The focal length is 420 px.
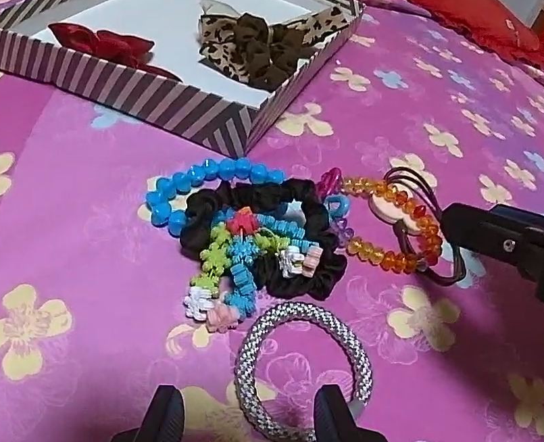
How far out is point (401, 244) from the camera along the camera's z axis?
22.0cm

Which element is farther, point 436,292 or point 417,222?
point 417,222

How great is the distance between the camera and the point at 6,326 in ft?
0.444

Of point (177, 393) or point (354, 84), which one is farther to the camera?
point (354, 84)

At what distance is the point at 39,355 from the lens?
132 millimetres

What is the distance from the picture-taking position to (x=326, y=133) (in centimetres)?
27.7

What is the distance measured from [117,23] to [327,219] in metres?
0.268

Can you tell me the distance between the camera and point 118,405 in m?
0.129

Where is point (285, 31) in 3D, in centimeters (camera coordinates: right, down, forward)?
(1.2, -15.6, 31.7)

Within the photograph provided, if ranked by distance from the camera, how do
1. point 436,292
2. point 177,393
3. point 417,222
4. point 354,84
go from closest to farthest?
point 177,393
point 436,292
point 417,222
point 354,84

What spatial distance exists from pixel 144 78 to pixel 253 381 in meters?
0.164

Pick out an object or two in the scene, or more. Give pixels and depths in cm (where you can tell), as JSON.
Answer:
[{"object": "silver bangle", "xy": [305, 374]}, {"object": "red bow", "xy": [109, 43], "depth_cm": 23.4}, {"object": "striped box", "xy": [142, 88], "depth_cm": 21.6}, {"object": "leopard bow", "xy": [261, 43], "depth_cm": 28.1}]

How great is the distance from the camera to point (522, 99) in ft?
1.707

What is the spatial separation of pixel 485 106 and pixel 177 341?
437 millimetres

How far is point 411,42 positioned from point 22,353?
0.550 meters

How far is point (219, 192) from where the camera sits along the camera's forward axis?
0.190m

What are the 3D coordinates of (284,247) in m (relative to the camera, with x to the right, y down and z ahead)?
(0.005, 0.012, 0.182)

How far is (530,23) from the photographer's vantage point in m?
1.108
